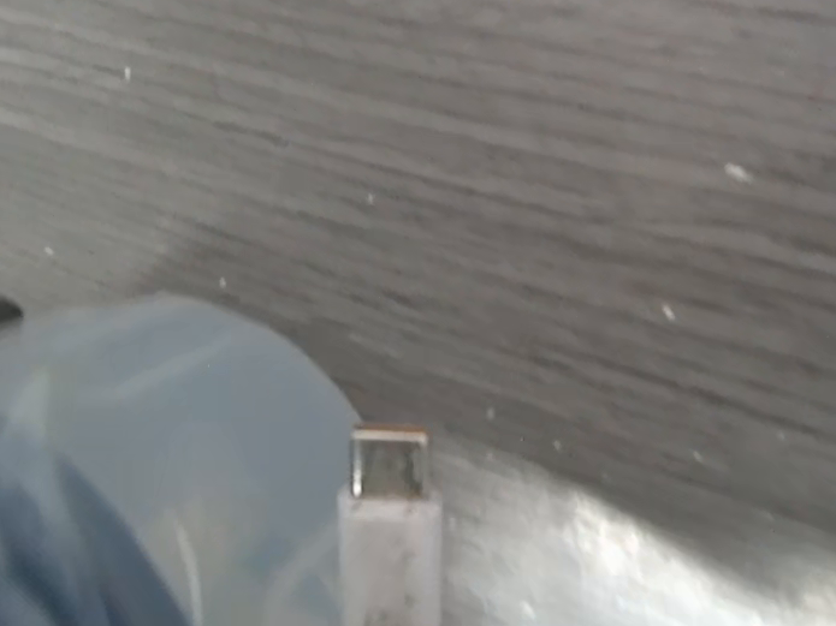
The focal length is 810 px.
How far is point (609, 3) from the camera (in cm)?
10.3
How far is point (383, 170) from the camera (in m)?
0.122
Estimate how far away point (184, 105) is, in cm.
13.6
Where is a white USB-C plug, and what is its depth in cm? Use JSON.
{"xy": [391, 536], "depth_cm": 8.0}
